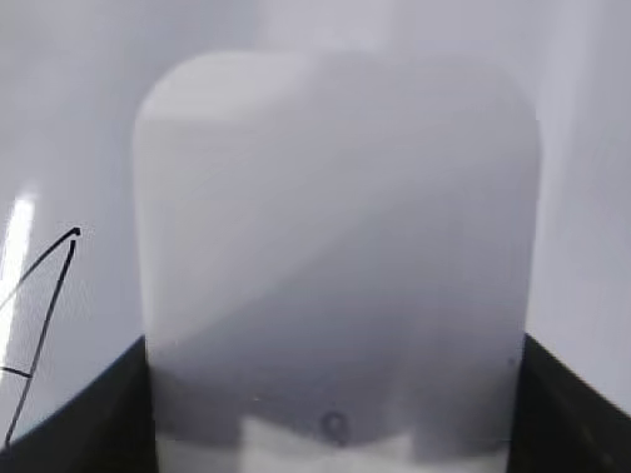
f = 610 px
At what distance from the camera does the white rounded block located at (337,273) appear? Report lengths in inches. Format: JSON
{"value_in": 4.0}
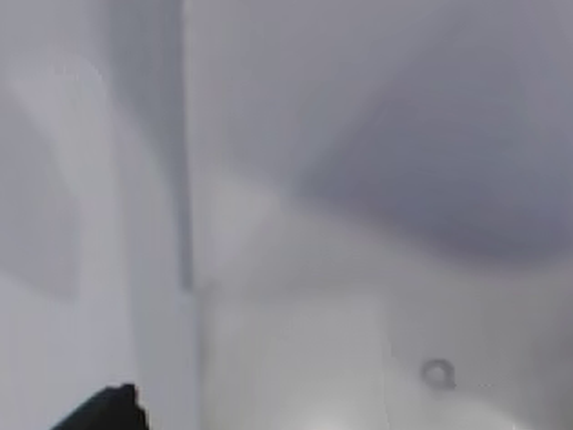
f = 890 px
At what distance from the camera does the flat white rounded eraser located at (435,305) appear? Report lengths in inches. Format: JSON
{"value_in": 4.6}
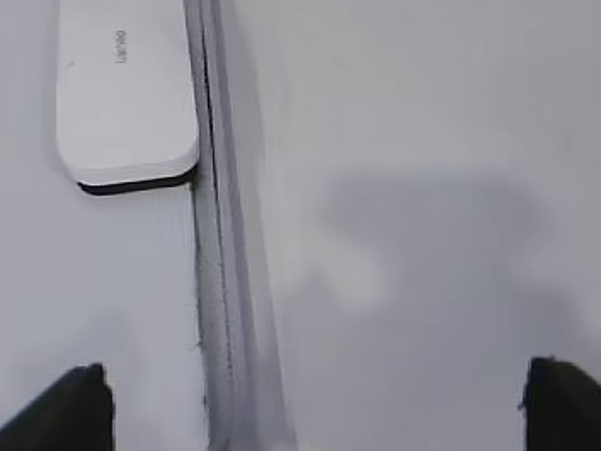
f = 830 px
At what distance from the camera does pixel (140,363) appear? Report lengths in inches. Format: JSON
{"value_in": 13.1}
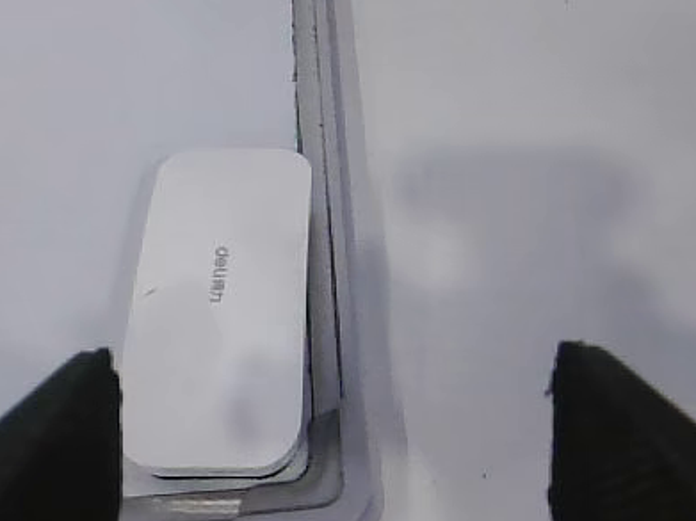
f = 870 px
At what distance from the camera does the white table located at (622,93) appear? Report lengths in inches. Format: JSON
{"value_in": 16.2}
